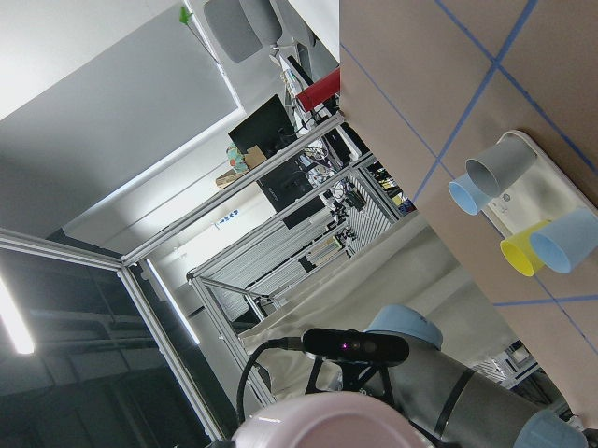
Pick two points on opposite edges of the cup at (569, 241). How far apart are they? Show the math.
Real size ~ 6.6 cm
Edges: (558, 220), (580, 260)
Size in pixels = sqrt((580 - 558)**2 + (260 - 220)**2) = 46 px
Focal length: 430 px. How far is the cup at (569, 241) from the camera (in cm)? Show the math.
Depth = focal length * real size / size in pixels = 430 * 6.6 / 46 = 61.7 cm
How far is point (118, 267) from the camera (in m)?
1.416
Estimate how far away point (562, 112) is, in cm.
57.6
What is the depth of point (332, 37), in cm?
143.2
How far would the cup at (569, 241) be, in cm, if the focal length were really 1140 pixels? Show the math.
Depth = focal length * real size / size in pixels = 1140 * 6.6 / 46 = 163.6 cm
